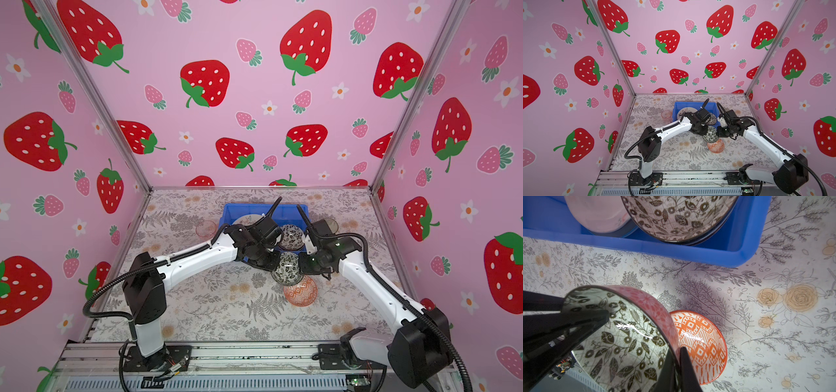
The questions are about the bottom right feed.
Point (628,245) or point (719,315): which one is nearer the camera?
Point (628,245)
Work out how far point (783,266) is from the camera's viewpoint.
16.4 centimeters
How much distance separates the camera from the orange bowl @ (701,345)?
21.0 centimeters
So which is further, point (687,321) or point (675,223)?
Point (687,321)
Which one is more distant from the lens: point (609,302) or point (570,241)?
Point (570,241)
